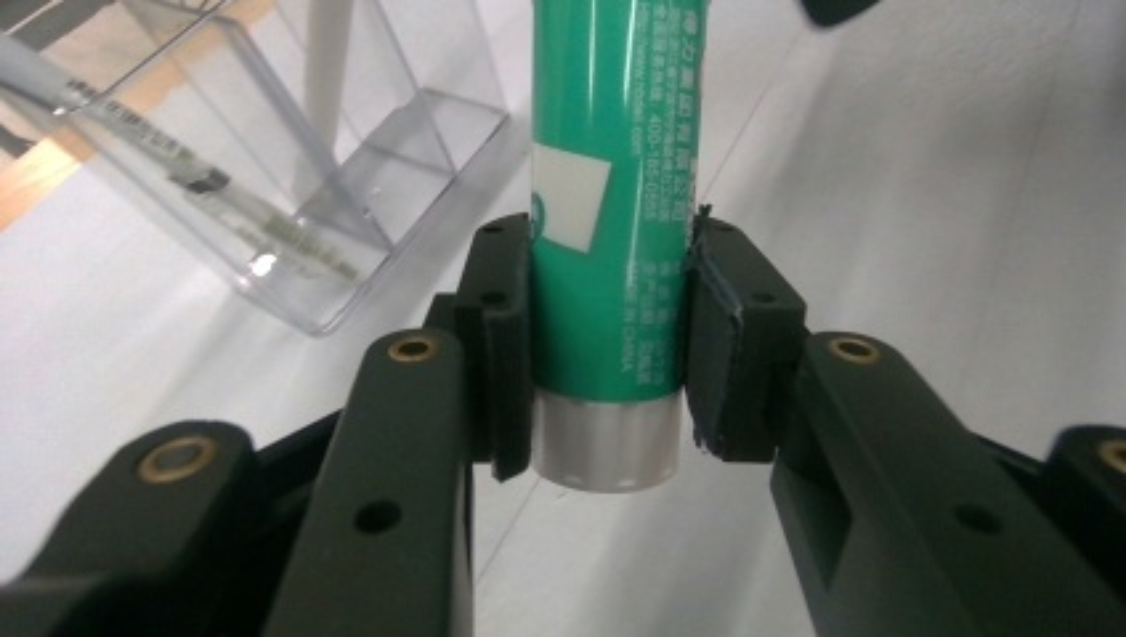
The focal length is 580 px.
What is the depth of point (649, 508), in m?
0.15
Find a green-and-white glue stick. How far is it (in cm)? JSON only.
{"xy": [620, 46], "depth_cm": 8.8}
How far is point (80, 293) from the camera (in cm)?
24.6
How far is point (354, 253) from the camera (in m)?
0.20
